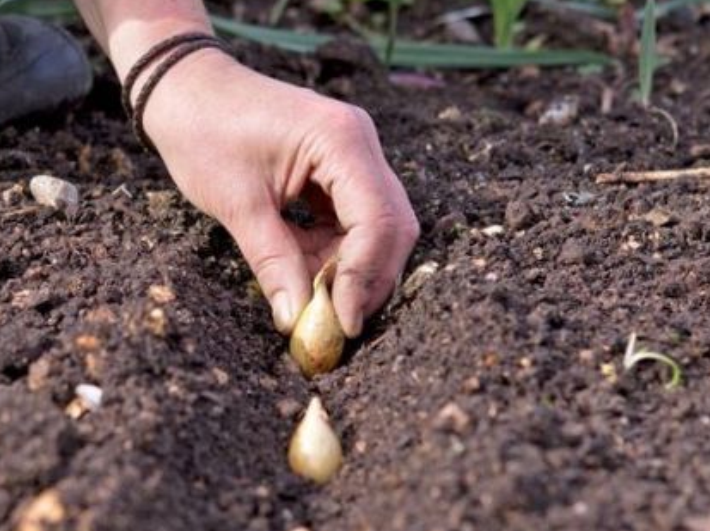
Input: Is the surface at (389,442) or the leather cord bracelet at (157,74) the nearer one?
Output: the surface at (389,442)
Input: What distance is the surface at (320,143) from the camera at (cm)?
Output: 107.9 centimetres
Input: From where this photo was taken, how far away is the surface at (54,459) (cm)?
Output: 94.6 centimetres
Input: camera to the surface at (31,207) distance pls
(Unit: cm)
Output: 120.3 centimetres
